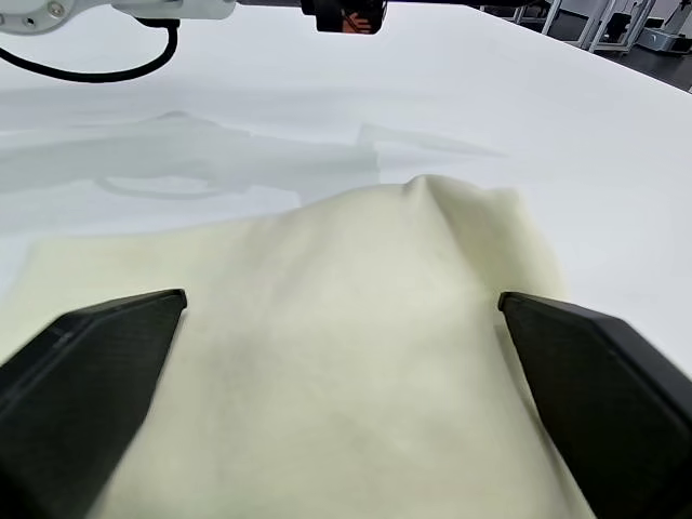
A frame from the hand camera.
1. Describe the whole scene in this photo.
A pale cream piece of fabric lies on a white surface, with two black gripper fingers reaching in from the left and right edges. Part of another robot arm with a black cable shows at the top, casting a soft shadow or reflection on the surface. A dark floor and some metal frames are visible in the top right corner.
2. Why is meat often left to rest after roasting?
Resting helps the meat hold on to its juices when it is sliced.
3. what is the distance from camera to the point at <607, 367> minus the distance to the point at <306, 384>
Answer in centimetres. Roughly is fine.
about -2 cm
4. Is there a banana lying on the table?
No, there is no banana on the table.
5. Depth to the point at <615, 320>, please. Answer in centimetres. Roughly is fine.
about 7 cm
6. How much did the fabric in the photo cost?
The photo can't tell us that.
